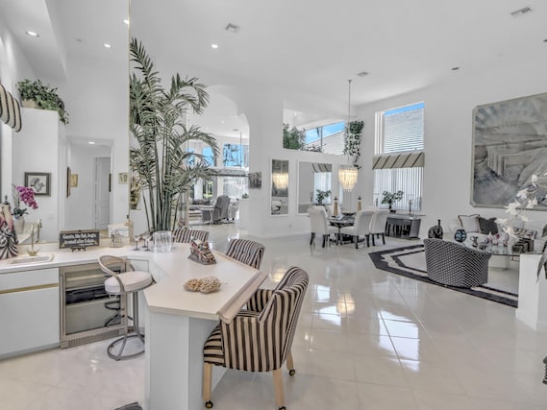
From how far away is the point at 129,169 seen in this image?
147 inches

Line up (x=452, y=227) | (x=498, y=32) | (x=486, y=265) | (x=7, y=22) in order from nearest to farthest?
(x=7, y=22) < (x=486, y=265) < (x=498, y=32) < (x=452, y=227)

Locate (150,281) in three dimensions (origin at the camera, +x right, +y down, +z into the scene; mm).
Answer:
(-1085, 679, 2778)

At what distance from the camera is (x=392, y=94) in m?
9.31

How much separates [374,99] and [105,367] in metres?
9.69

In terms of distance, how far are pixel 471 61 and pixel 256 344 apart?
25.6 ft

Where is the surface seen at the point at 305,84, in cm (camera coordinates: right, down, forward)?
(86, -330, 860)

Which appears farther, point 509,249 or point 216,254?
point 509,249

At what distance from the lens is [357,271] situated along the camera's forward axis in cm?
562

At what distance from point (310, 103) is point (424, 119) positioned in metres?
3.29

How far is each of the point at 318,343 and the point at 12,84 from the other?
3949 millimetres

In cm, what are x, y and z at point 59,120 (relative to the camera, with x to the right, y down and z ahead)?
(-214, -84, 314)

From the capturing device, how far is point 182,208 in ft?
19.1

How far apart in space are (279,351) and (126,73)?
3403 millimetres

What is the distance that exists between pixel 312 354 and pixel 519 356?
183 centimetres

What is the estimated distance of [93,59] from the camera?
343 centimetres

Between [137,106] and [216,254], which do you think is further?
[137,106]

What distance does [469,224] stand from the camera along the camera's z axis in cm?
713

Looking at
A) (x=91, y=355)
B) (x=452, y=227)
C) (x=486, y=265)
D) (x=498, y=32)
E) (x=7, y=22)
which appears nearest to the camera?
(x=91, y=355)

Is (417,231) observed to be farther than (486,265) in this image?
Yes

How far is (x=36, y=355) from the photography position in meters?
2.67

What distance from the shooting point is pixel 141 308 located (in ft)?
10.2

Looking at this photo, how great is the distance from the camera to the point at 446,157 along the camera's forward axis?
8381mm
